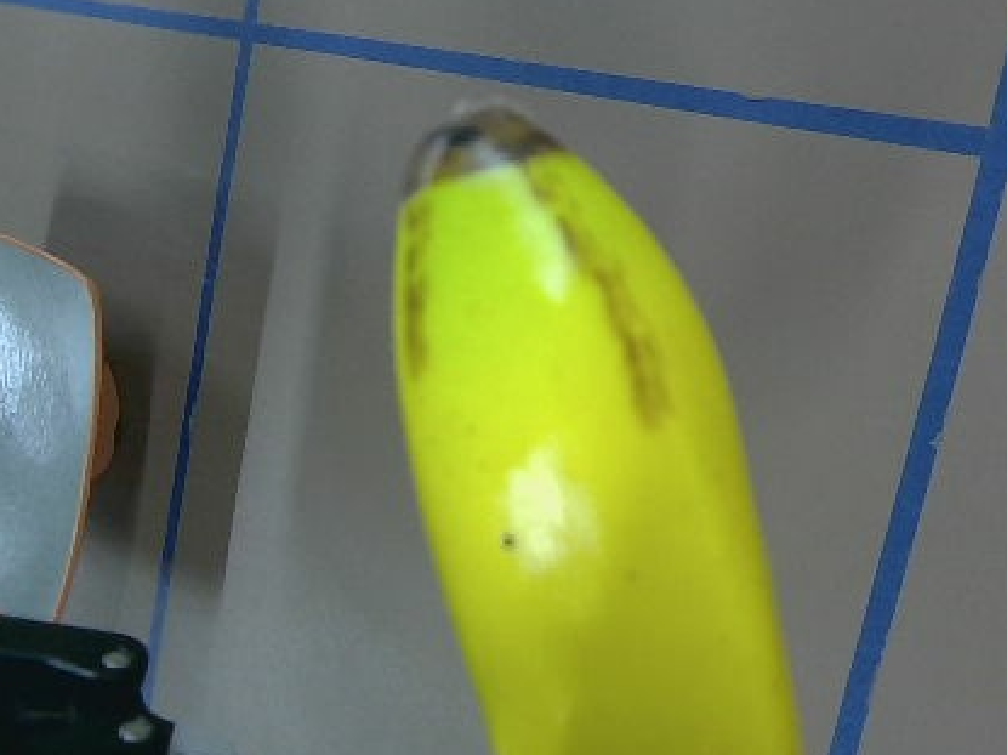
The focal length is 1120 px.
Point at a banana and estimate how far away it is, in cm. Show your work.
Position in the image: (581, 472)
Endpoints: (436, 559), (751, 492)
Span in the image = √((751 - 436)² + (559 - 492)²) = 322 px
Real span ≈ 3.5 cm
Distance = focal length · real span / span in the image = 1120 · 3.5 / 322 = 12.2 cm
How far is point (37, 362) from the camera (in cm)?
61.4
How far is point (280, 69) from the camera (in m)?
0.588
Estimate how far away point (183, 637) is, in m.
0.641
